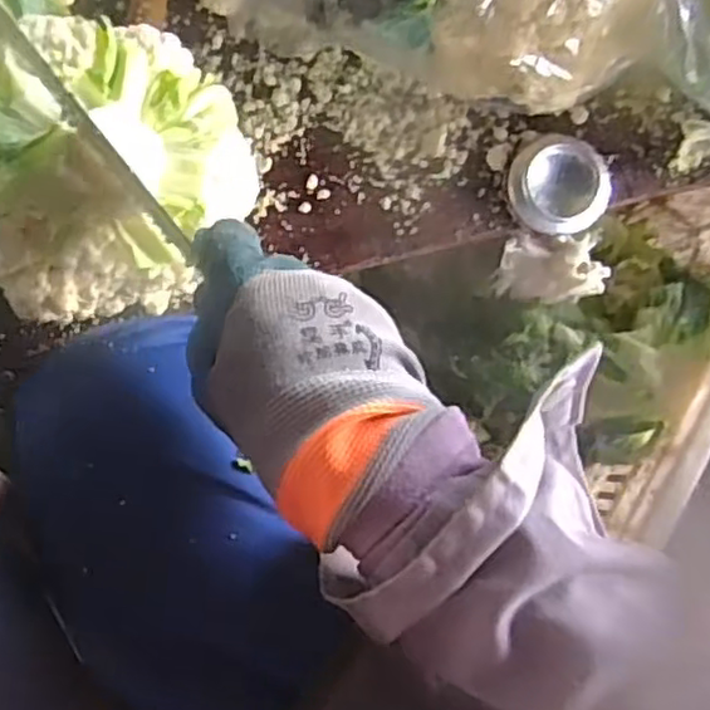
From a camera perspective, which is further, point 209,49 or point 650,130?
point 650,130

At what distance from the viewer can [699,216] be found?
29.14 inches

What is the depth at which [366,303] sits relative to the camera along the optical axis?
0.326 meters

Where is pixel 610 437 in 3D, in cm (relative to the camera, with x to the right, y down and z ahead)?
(18.0, 6.4, 62.8)

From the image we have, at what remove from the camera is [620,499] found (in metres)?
0.614

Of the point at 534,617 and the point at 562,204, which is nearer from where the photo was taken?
the point at 534,617

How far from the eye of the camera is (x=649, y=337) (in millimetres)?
621

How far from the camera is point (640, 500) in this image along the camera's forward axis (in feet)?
1.951

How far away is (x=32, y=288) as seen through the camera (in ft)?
1.341

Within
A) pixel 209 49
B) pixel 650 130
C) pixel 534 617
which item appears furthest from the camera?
pixel 650 130

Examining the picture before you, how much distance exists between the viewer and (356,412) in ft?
0.949

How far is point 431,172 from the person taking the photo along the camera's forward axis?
0.547 metres

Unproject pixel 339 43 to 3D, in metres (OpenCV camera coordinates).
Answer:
(-0.016, -0.205, 0.545)

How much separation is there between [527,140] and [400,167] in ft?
0.278

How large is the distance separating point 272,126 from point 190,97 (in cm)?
11.5

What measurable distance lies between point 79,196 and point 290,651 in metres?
0.247

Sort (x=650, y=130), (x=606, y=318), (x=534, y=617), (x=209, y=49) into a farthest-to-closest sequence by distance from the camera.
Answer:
(x=606, y=318) > (x=650, y=130) > (x=209, y=49) > (x=534, y=617)

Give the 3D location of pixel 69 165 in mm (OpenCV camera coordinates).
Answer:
(-142, -93, 375)

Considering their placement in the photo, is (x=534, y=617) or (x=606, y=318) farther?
(x=606, y=318)

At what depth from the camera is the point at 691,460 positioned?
58.7cm

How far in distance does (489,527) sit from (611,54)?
337 mm

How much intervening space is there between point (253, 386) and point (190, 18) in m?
0.341

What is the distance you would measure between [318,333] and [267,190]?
246mm
